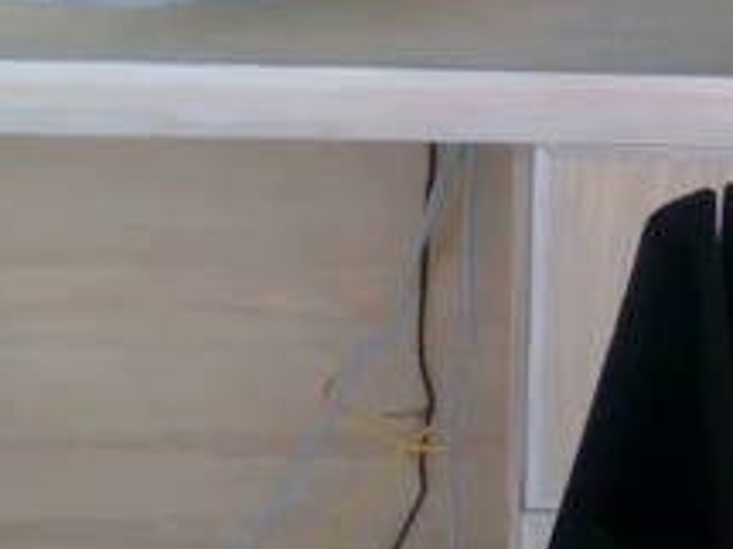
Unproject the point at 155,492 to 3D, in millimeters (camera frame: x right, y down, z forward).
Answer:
(-179, 195, 1062)

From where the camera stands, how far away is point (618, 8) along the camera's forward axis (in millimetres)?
275

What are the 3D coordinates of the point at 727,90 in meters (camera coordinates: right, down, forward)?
(0.083, -0.043, 0.251)

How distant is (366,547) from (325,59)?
88.2cm

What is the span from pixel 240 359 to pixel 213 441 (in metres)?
0.106

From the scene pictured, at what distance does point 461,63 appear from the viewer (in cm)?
26.2

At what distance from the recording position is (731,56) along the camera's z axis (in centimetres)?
25.6

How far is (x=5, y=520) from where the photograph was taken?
110.1 cm

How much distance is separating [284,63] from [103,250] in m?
0.635

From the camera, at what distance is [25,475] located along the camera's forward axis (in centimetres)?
105.7

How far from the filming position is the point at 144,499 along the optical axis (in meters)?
1.067

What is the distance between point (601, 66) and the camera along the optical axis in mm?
257

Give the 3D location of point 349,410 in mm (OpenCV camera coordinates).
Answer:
(-11, 116, 968)

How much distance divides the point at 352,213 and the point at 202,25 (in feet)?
1.810

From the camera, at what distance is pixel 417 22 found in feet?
0.904

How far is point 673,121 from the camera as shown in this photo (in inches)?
10.09
